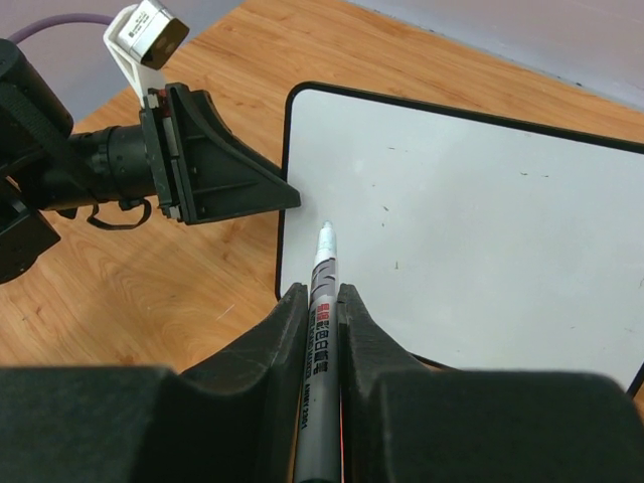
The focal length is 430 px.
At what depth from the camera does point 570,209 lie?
272 millimetres

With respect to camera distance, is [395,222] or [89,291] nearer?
[395,222]

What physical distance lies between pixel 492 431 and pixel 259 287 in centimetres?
43.1

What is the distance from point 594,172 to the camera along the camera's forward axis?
25.7cm

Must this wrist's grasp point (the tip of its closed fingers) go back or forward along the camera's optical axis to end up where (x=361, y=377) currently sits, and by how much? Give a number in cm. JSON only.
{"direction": "back", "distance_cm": 8.0}

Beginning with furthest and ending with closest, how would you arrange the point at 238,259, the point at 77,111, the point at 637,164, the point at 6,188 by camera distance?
the point at 77,111 → the point at 238,259 → the point at 6,188 → the point at 637,164

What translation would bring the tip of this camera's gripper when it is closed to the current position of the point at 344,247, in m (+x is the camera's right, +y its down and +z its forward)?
(0.019, -0.014, 0.219)

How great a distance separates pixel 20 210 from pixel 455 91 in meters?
0.495

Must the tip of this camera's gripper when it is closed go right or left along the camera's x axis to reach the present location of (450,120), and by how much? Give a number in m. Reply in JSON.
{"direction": "right", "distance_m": 0.085}

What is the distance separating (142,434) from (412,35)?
2.277ft

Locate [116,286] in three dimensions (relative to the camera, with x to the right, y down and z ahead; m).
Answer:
(-0.222, 0.048, 0.478)

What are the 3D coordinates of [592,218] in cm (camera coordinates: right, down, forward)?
(17.3, -1.4, 26.7)

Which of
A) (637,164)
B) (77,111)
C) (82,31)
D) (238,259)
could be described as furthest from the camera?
(77,111)

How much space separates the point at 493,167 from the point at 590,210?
6.6cm

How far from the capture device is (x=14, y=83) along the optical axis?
0.859 ft

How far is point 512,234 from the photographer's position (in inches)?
11.65

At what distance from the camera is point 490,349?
0.338m

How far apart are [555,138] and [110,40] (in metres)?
0.298

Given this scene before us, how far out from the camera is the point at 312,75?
613mm

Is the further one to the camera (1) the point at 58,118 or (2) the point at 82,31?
(2) the point at 82,31

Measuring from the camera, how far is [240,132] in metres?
0.573

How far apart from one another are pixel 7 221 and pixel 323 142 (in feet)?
0.737

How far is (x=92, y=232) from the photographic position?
1.706 ft

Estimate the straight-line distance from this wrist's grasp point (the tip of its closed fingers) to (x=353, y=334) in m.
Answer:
0.051

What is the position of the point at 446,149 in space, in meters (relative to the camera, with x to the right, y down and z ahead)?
(0.086, -0.064, 0.295)

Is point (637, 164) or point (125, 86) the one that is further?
point (125, 86)

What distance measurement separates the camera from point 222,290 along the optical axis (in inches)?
18.02
